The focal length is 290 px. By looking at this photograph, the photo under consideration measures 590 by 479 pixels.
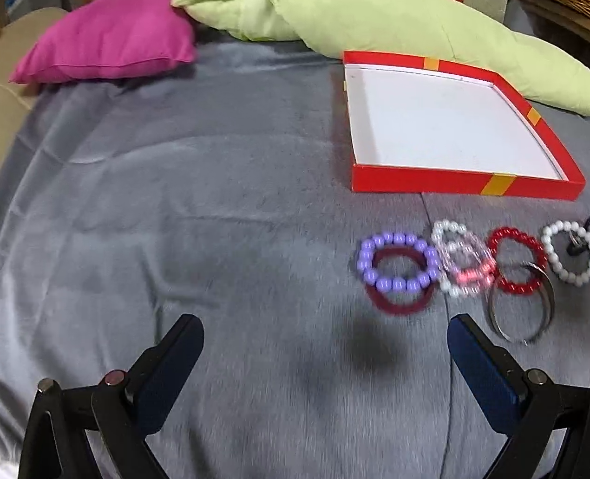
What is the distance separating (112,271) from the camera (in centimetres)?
20.8

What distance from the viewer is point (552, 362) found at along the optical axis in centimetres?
12.9

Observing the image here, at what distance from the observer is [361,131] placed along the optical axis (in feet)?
0.901

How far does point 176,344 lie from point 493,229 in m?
0.235

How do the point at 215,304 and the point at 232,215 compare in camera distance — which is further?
the point at 232,215

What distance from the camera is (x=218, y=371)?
0.162m

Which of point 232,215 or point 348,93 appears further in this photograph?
point 348,93

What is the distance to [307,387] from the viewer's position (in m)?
0.153

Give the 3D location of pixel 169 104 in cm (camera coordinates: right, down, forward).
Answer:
(-19.8, -20.4, 37.2)

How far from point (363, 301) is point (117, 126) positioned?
428mm

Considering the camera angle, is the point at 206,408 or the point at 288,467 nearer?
the point at 288,467

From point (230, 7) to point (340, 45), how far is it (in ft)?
0.634

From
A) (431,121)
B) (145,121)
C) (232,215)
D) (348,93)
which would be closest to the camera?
(232,215)

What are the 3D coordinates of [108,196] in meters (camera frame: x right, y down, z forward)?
(-0.207, -0.046, 0.263)

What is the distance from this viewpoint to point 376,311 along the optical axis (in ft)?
0.565

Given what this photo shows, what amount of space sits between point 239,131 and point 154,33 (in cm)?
29.0

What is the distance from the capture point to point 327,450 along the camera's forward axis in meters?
0.133

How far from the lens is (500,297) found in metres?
0.163

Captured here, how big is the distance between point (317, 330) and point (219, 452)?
0.344 feet

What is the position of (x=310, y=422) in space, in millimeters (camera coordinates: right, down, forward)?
(6, 107, 142)

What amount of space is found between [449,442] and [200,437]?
15.4cm

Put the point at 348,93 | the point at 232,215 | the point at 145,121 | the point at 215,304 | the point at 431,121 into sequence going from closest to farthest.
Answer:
the point at 215,304 → the point at 232,215 → the point at 431,121 → the point at 348,93 → the point at 145,121

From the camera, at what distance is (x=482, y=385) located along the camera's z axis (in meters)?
0.068
